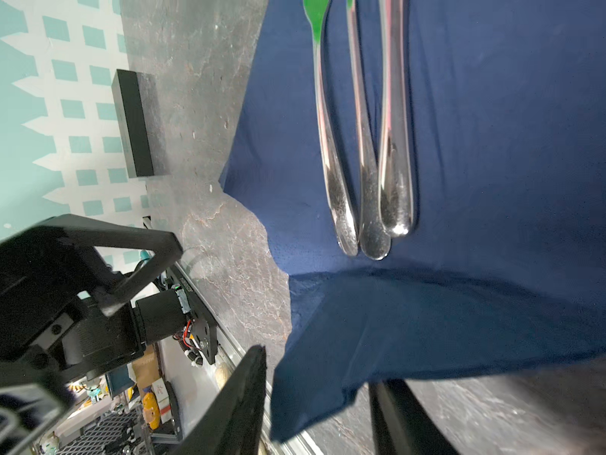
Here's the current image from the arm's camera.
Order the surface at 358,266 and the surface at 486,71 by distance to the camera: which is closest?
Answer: surface at 486,71
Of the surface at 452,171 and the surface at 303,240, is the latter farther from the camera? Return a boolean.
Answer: true
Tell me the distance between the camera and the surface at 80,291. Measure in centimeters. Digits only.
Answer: 17.5
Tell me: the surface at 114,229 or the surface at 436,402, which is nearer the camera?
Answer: surface at 436,402
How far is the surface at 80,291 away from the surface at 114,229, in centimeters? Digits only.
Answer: 5.3
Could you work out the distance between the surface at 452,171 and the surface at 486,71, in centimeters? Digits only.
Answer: 2.9
